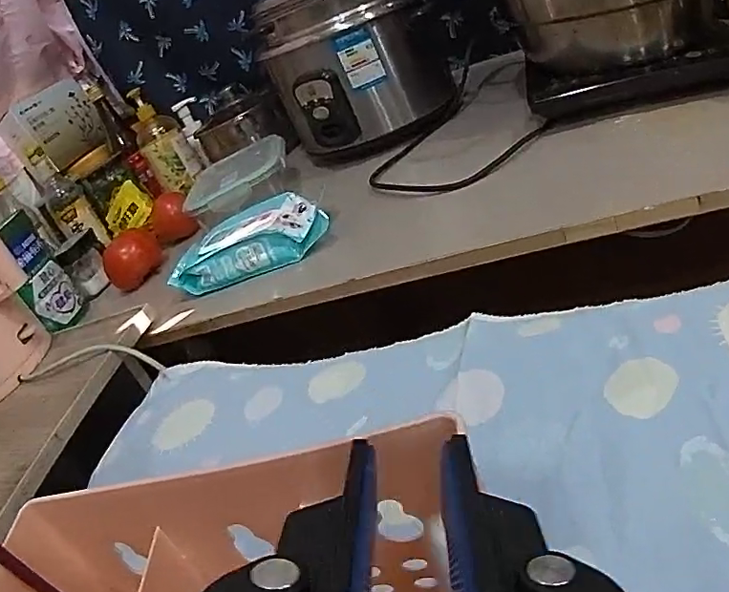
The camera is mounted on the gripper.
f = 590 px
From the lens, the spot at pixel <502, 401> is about 35.8cm away.
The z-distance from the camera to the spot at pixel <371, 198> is 67.7cm.
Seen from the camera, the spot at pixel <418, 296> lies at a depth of 54.1cm.
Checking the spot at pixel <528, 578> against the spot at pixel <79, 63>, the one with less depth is the spot at pixel <528, 578>.
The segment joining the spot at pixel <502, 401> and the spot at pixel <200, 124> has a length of 92.1cm.
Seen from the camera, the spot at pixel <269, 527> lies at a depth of 20.3cm.
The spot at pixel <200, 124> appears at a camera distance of 108.4cm.
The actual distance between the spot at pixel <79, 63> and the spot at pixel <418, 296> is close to 101.5cm.
